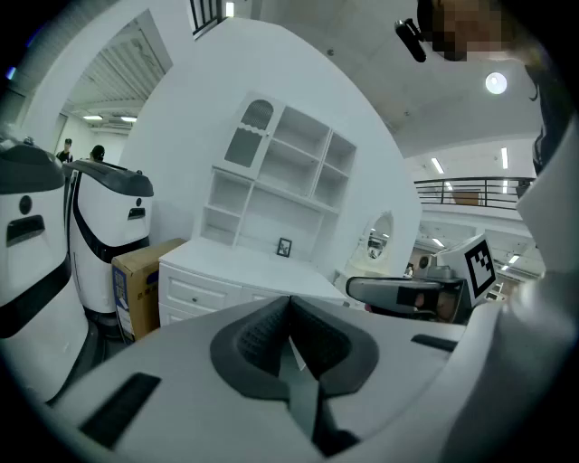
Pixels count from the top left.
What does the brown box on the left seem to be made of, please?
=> Cardboard
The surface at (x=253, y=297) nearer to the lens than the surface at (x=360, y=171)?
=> yes
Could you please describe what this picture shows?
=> A wide-angle view over a robot's gripper shows a white cabinet with shelves and drawers against a white wall, with white and black machines on the left and a railed upper level on the right.
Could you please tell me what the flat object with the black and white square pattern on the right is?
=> It looks like a fiducial marker, a printed tag that cameras can detect.
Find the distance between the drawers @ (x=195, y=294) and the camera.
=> 535 mm
